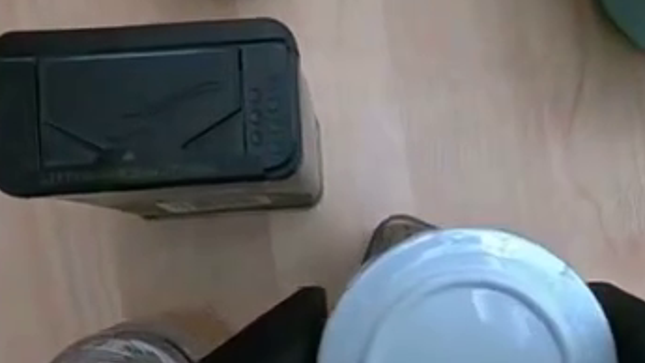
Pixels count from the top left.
Is point <311, 216> at less than 0.4 metres from the camera? Yes
Camera-to-point <193, 85> range (metres)? A rough figure will do. 0.11 metres
Find the distance between the black tin located at <152, 116> and the camera. (Unit: metres) A rough figure will do. 0.11 metres
When you look at this picture and think about how far things are from the camera, which would you say is nearer, point <335, 29> or point <40, 137>? Point <40, 137>
